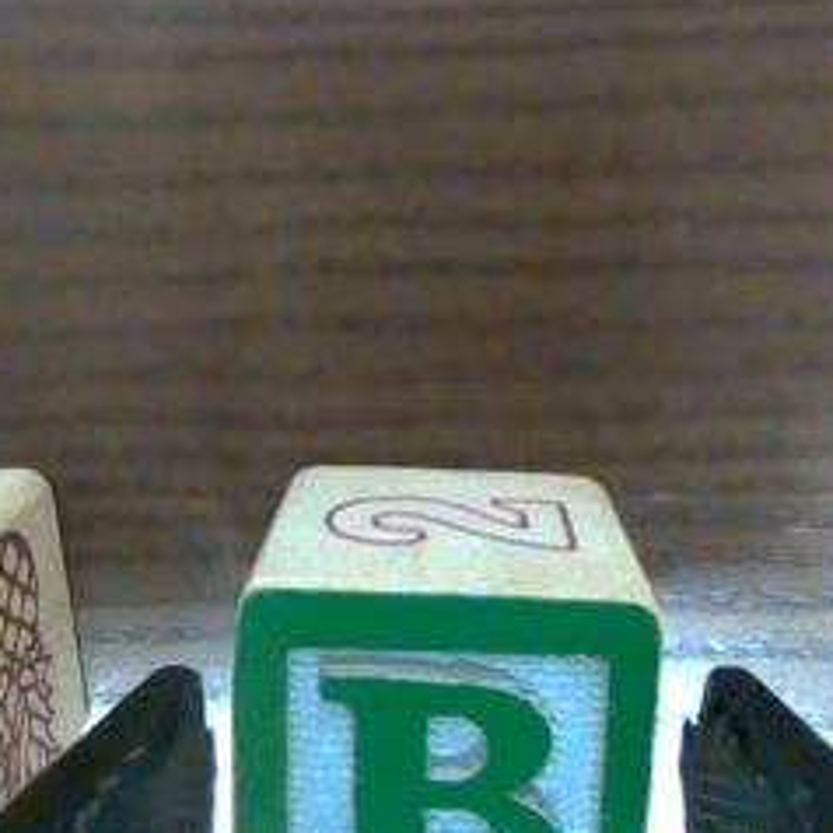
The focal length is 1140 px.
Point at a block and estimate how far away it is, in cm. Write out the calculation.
Position in the image: (449, 642)
Endpoints: (236, 714), (652, 714)
Size in the image = 652 - 236 = 416 px
Physical size ≈ 2.9 cm
Depth = focal length * physical size / size in the image = 1140 * 2.9 / 416 = 7.9 cm
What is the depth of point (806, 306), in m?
0.107
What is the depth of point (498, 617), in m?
0.080
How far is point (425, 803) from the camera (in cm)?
8.2
